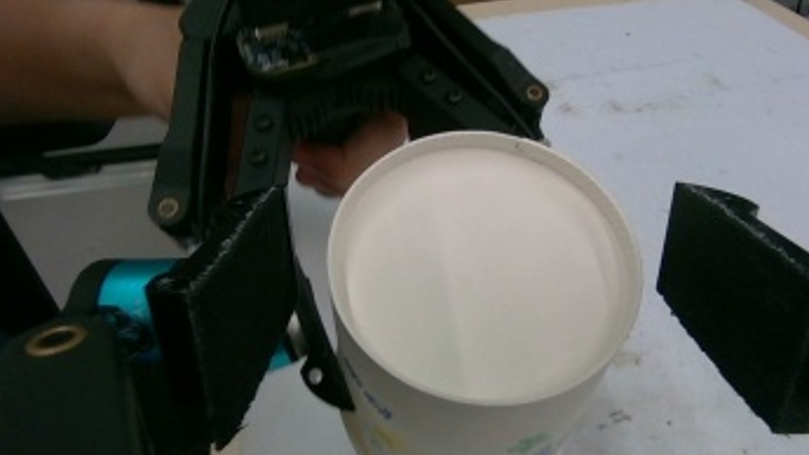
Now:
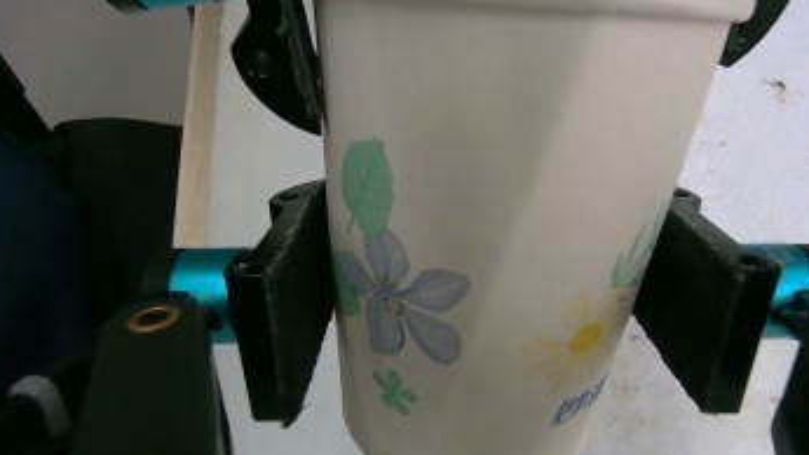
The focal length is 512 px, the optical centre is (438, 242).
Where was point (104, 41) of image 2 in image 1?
hidden
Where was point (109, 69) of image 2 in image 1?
hidden
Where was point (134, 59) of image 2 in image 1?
hidden
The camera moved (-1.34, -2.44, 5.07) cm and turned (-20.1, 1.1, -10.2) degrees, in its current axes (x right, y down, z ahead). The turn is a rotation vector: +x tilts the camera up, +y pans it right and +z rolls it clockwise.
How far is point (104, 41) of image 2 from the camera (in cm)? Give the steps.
In image 1: hidden, so can't triangulate
Depth by eye: about 96.8 cm
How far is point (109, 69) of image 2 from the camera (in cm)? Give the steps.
In image 1: hidden, so can't triangulate
Depth by eye: about 94.2 cm
